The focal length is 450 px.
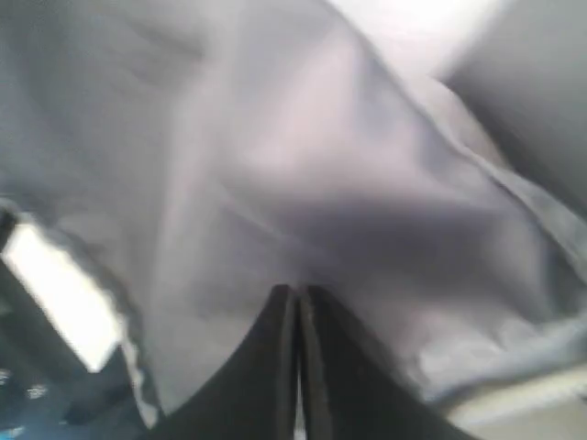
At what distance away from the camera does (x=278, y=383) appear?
74 mm

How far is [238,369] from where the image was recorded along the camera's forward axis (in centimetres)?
7.7

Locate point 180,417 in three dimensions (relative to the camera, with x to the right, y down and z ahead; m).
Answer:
(-0.015, 0.030, 0.063)

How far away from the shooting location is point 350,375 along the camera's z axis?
7.6 centimetres

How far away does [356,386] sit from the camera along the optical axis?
73 millimetres

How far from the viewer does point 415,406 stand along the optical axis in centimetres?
6.7

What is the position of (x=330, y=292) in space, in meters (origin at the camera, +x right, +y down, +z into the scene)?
(0.011, 0.025, 0.123)

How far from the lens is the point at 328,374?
0.251 ft

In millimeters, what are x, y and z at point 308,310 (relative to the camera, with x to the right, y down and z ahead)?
(4, 24, 100)

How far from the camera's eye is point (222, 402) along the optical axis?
6.7 cm

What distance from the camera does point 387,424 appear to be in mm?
62

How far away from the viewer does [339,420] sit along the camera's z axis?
63 mm
